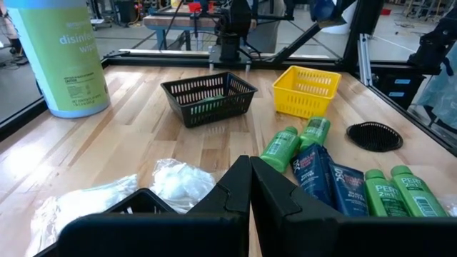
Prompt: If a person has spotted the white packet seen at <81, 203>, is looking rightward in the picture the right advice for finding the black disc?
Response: yes

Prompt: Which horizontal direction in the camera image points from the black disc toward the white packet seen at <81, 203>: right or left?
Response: left

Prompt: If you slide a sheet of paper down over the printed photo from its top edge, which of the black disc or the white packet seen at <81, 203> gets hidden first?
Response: the black disc

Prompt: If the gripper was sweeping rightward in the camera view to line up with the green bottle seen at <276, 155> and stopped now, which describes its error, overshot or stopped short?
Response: stopped short

